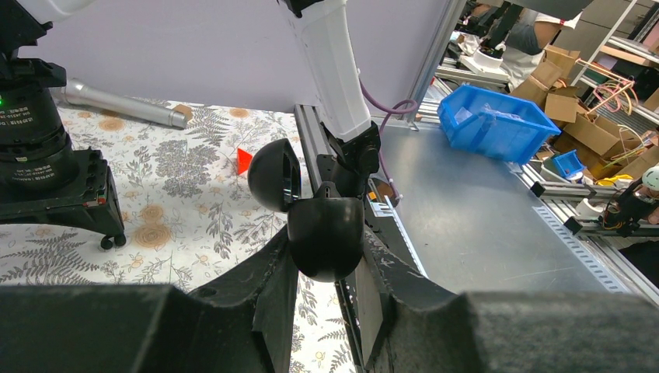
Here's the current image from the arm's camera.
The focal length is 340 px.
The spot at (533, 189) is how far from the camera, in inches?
It's about 29.6 in away.
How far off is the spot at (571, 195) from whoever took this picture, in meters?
Its depth is about 0.755 m.
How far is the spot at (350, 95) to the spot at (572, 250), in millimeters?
I get 527 mm.
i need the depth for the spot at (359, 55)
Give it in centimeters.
Roughly 75.9 cm.
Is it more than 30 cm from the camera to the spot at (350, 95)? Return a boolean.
true
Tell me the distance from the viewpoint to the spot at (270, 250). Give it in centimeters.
It's roughly 10.8 cm from the lens.
